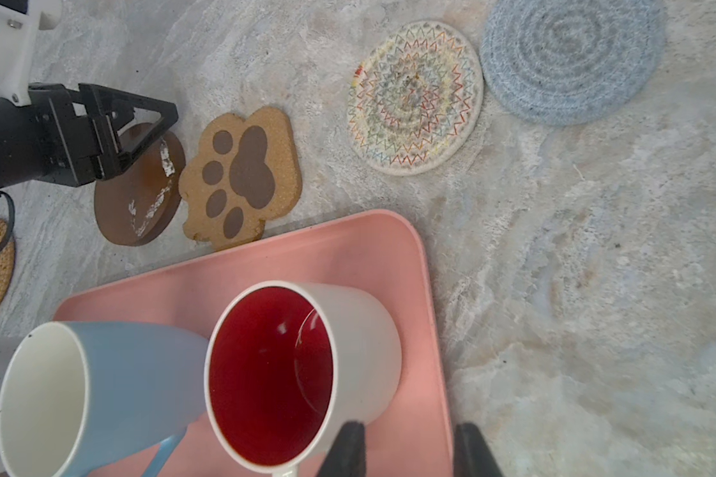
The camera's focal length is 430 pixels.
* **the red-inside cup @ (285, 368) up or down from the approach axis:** down
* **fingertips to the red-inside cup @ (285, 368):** 8.4 inches
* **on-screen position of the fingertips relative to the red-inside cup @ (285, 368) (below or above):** below
